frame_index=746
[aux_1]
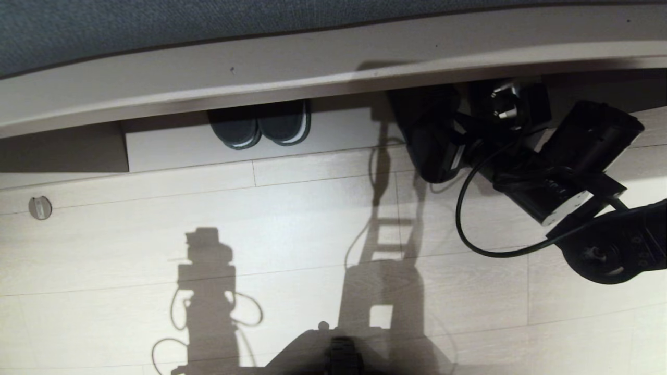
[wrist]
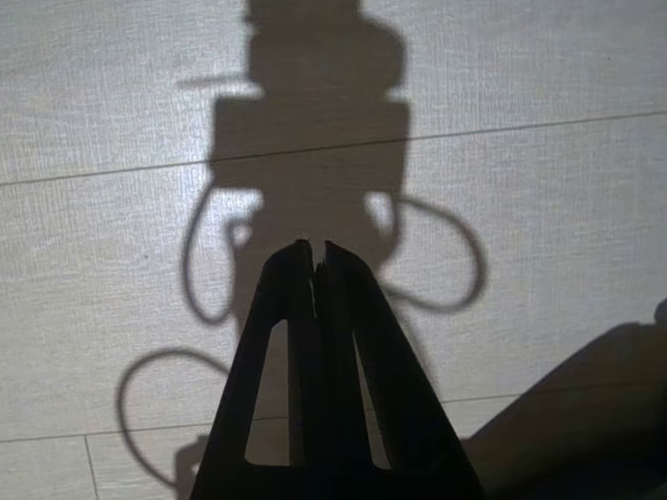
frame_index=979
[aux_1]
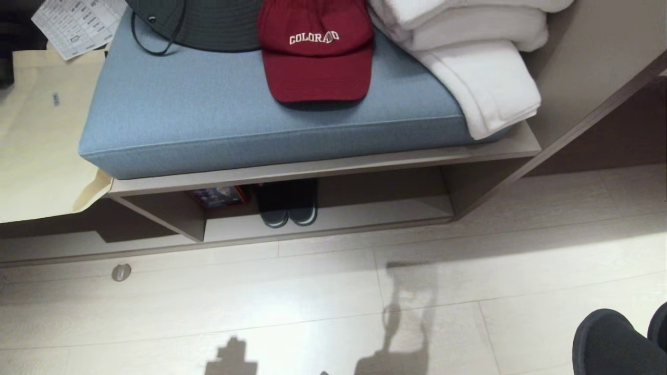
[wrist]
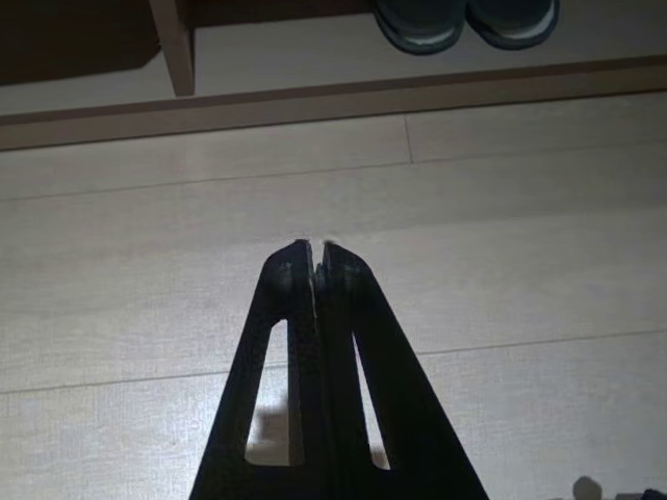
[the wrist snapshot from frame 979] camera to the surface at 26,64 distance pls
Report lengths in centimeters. approx. 63.2 cm
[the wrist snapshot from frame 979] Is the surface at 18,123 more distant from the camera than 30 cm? yes
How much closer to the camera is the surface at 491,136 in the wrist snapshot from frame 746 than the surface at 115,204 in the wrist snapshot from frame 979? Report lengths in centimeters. 20.0 cm
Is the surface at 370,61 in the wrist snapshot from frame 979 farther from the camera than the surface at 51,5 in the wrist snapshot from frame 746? yes
